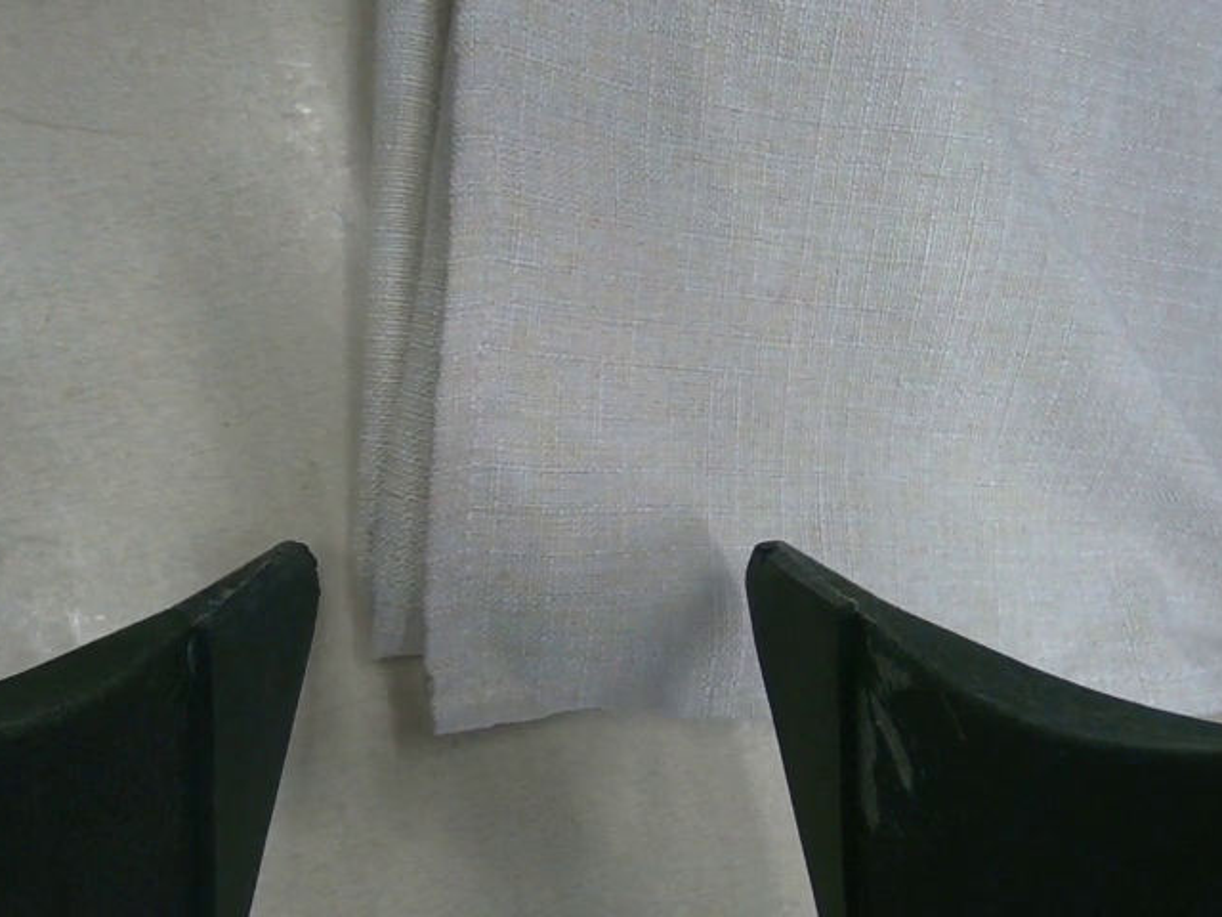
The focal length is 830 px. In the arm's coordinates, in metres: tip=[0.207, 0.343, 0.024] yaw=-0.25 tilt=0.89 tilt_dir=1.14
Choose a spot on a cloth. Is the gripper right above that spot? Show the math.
Cloth: pixel (854, 272)
Spot straight below the gripper: (514, 546)
Offset right in the picture: about 0.075 m
Offset up in the picture: about 0.058 m
Picture right, in the arm's axes = (cos(yaw), sin(yaw)) = (cos(-0.25), sin(-0.25)) = (0.969, -0.247)
Picture up, in the arm's axes = (-sin(yaw), cos(yaw)) = (0.247, 0.969)
Move = offset right * picture right + offset up * picture up = 0.075 * (0.969, -0.247) + 0.058 * (0.247, 0.969) = (0.087, 0.038) m
Target = tip + move = (0.207, 0.343) + (0.087, 0.038) = (0.294, 0.381) m
Distance to move = sqrt(0.087^2 + 0.038^2) = 0.095 m
Lined up (within 0.02 m)? 0.095 >= 0.02, so no
